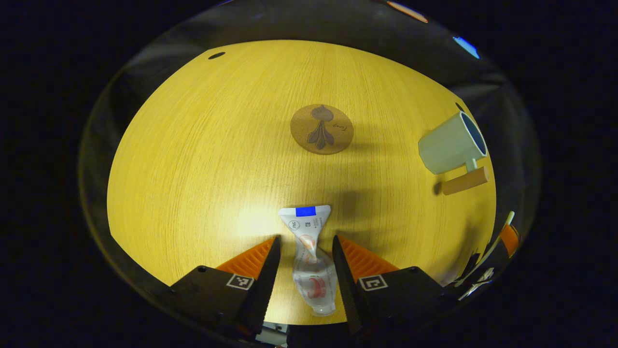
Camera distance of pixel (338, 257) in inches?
4.4 inches, roughly.
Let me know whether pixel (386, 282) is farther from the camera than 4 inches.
No.
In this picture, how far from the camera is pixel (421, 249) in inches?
Approximately 6.5 inches.
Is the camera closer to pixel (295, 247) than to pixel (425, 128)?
Yes.
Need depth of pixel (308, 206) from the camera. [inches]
Estimated at 6.3 inches.
